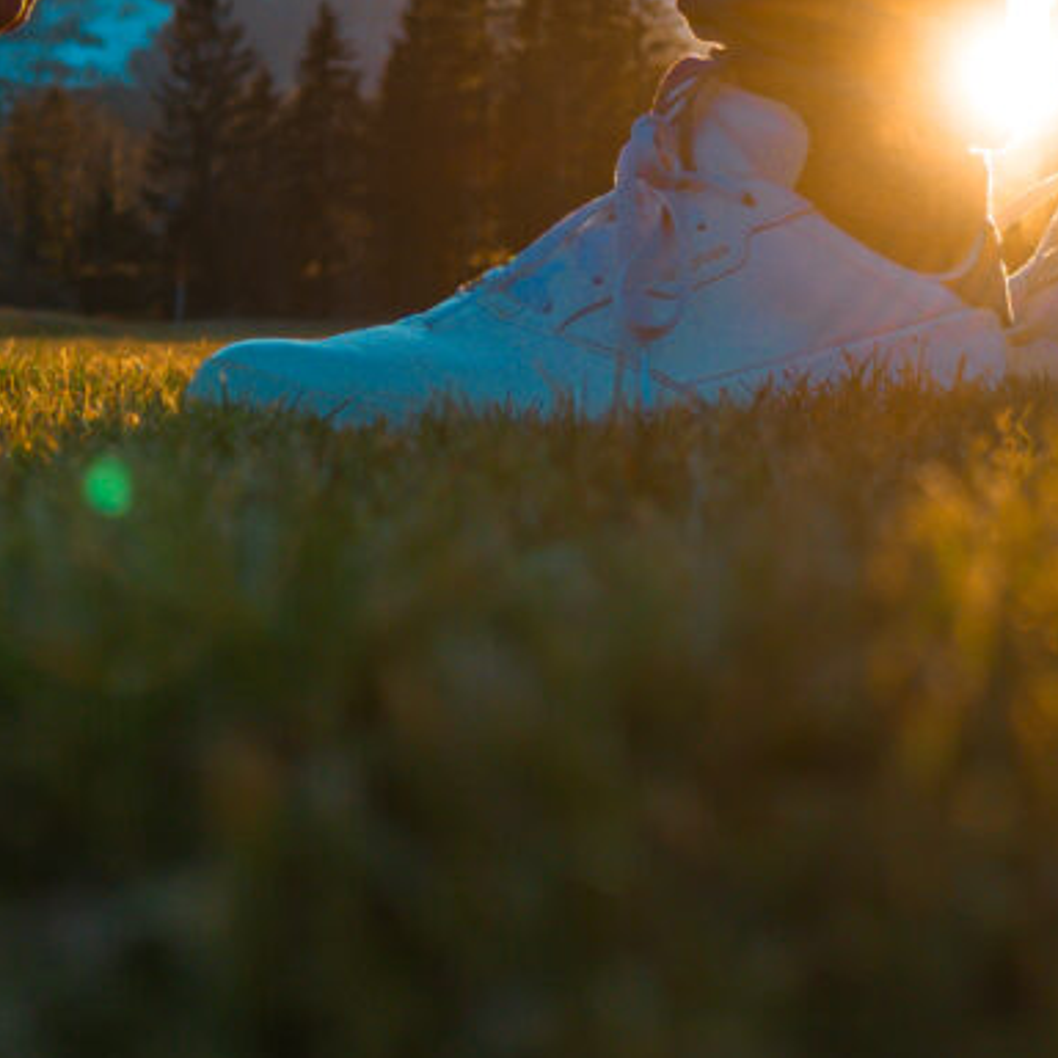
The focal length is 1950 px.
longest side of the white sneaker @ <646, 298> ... 29 centimeters
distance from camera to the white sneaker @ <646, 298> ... 70 centimeters
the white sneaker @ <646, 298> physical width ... 11 centimeters
